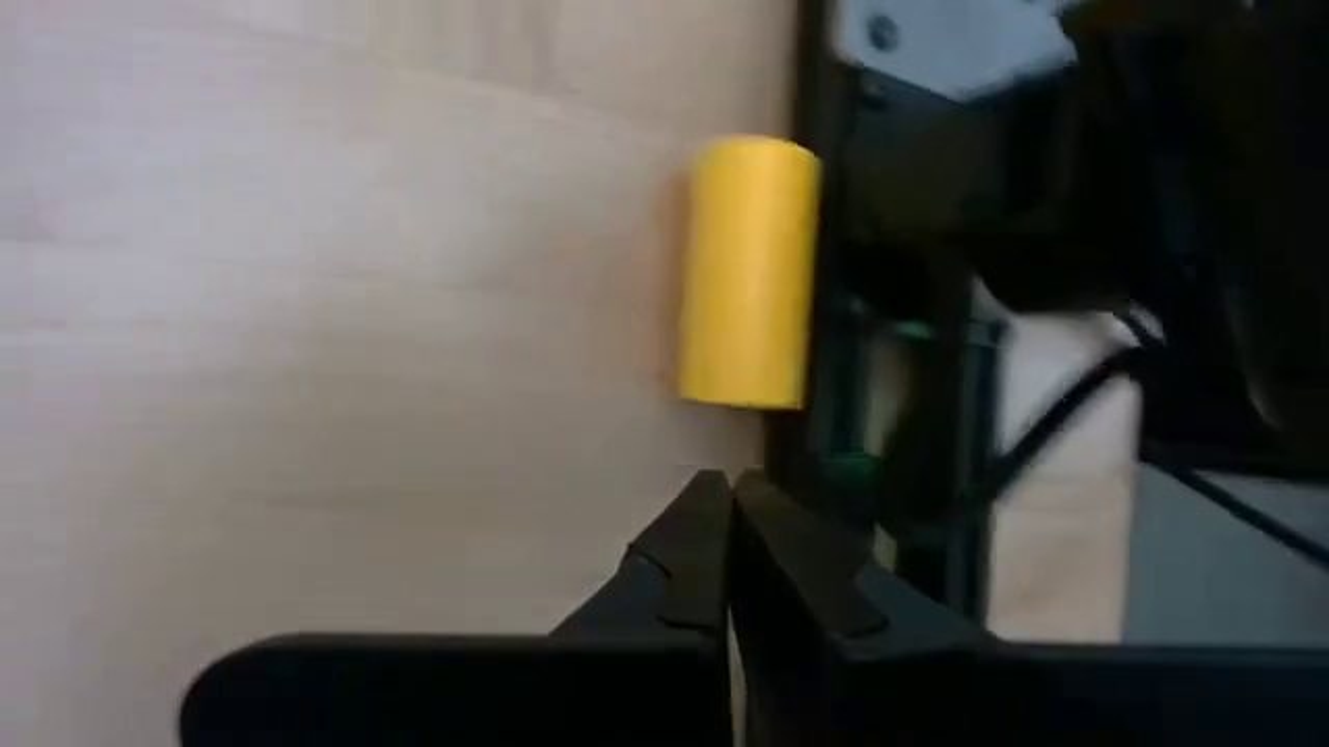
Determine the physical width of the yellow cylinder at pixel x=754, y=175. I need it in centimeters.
3 centimeters
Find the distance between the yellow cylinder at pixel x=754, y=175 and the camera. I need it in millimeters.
159 millimeters
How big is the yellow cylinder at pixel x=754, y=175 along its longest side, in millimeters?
64 millimeters
